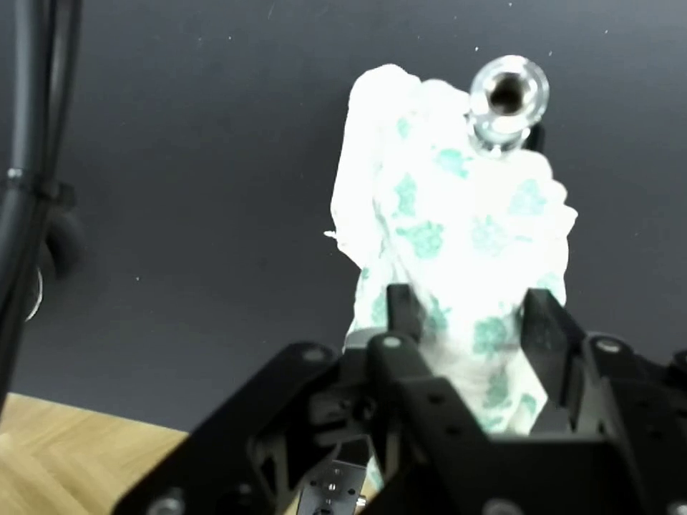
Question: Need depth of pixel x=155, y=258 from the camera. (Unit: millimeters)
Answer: 386 mm

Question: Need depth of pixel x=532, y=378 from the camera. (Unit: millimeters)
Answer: 165 mm

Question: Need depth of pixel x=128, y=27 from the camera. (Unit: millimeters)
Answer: 334 mm

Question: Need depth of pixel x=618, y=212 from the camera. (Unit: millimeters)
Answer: 349 mm

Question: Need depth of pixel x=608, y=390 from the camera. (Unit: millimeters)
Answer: 97 mm

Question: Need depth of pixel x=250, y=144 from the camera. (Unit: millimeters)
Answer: 352 mm

